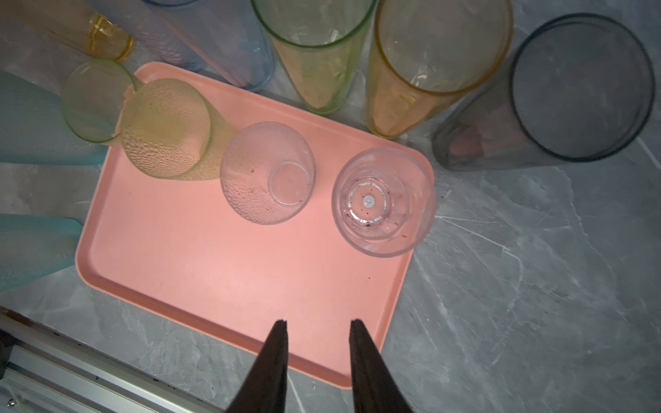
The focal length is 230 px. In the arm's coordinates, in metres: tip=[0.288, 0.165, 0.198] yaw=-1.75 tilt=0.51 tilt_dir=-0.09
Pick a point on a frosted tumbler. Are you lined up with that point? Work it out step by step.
Frosted tumbler: pixel (322, 46)
Going straight down, the gripper lands at: (332, 253)
Offset right in the image ≈ -0.005 m
Offset up in the image ≈ 0.142 m
Image right, in the arm's axes = (cos(yaw), sin(yaw)) = (cos(-1.75), sin(-1.75)) = (-0.178, -0.984)
Image up, in the arm's axes = (-sin(yaw), cos(yaw)) = (0.984, -0.178)
Move = offset right * image right + offset up * image up = -0.005 * (-0.178, -0.984) + 0.142 * (0.984, -0.178) = (0.141, -0.020) m
Goal = tip + move = (0.288, 0.165) + (0.141, -0.020) = (0.429, 0.145) m
Distance to move = sqrt(0.141^2 + (-0.020)^2) = 0.142 m
Lined up (within 0.02 m)? 0.142 >= 0.02, so no
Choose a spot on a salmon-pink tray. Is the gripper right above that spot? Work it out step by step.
Salmon-pink tray: pixel (226, 274)
Going straight down, the gripper lands at: (332, 253)
Offset right in the image ≈ -0.130 m
Offset up in the image ≈ -0.025 m
Image right, in the arm's axes = (cos(yaw), sin(yaw)) = (cos(-1.75), sin(-1.75)) = (-0.178, -0.984)
Image up, in the arm's axes = (-sin(yaw), cos(yaw)) = (0.984, -0.178)
Move = offset right * image right + offset up * image up = -0.130 * (-0.178, -0.984) + (-0.025) * (0.984, -0.178) = (-0.001, 0.132) m
Goal = tip + move = (0.288, 0.165) + (-0.001, 0.132) = (0.287, 0.297) m
Distance to move = sqrt((-0.001)^2 + 0.132^2) = 0.132 m
Lined up (within 0.02 m)? 0.132 >= 0.02, so no
